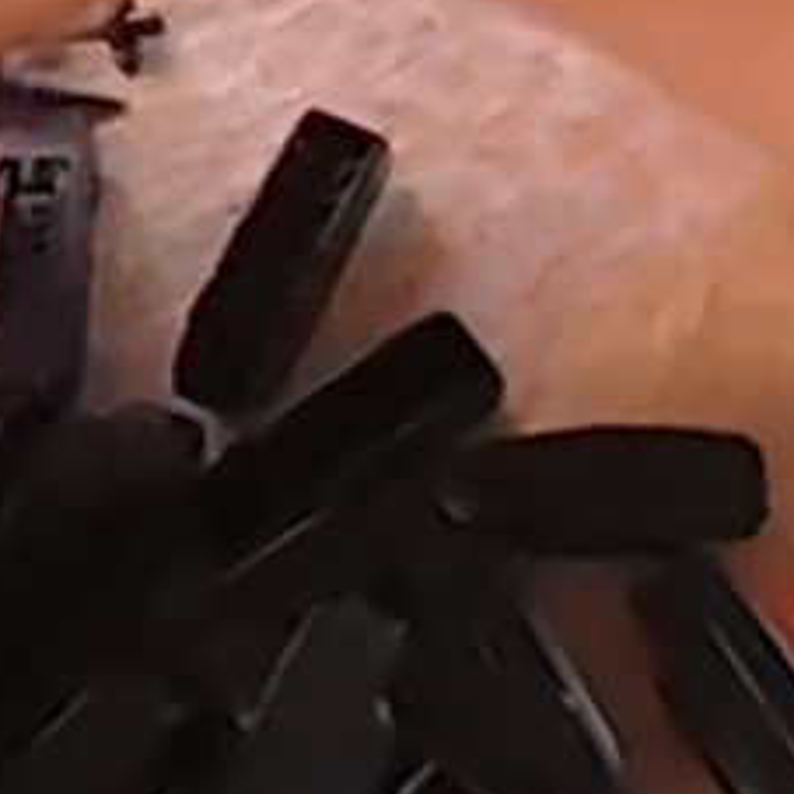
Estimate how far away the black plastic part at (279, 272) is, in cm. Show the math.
Opposite edges: (357, 124), (200, 415)
True size ≈ 5.7 cm
Apparent size = √((357 - 200)² + (415 - 124)²) = 331 px
Focal length ≈ 2160 px
Depth = focal length × true size / apparent size = 2160 × 5.7 / 331 = 37.2 cm
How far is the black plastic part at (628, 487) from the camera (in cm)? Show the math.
Opposite edges: (447, 493), (769, 493)
True size ≈ 5.2 cm
Apparent size = 769 - 447 = 322 px
Depth = focal length × true size / apparent size = 2160 × 5.2 / 322 = 34.9 cm
